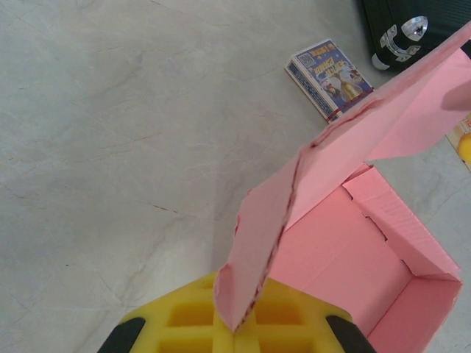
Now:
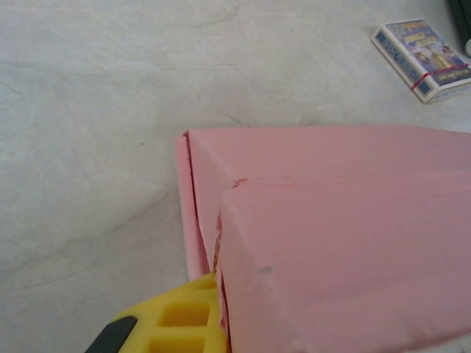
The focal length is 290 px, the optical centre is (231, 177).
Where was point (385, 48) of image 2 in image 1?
[298, 80]
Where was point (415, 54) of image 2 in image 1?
[326, 88]
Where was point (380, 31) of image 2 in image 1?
[292, 63]
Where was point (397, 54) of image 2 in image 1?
[309, 87]
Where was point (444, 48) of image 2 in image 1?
[351, 72]
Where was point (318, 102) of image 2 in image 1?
[239, 161]
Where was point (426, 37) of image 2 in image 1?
[335, 62]
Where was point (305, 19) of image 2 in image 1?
[215, 56]
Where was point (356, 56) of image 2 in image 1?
[272, 92]
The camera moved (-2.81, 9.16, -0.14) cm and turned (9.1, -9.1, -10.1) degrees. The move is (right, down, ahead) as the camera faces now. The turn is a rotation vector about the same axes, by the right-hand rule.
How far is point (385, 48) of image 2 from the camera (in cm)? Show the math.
Match in image 1: (298, 80)
Lens distortion: small
With the camera's turn undone = (298, 80) rotated by (-9.1, 9.1, 10.1) degrees = (358, 142)
Parallax in y = 142 - 48 = 94 px
Pixels from centre = 142 - 177 = -35 px
Depth = (focal length · move down - pixels from centre · move ahead) / parallax = (290 · 9.16 - (-35) · (-0.14)) / 94 = (2656.4 - 4.9) / 94 = 2651.5 / 94 = 28.2 cm
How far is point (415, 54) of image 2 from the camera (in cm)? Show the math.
Match in image 1: (326, 88)
Lens distortion: small
With the camera's turn undone = (326, 88) rotated by (-9.1, 9.1, 10.1) degrees = (387, 154)
Parallax in y = 154 - 54 = 100 px
Pixels from centre = 154 - 177 = -23 px
Depth = (focal length · move down - pixels from centre · move ahead) / parallax = (290 · 9.16 - (-23) · (-0.14)) / 100 = (2656.4 - 3.22) / 100 = 2653.18 / 100 = 26.5 cm
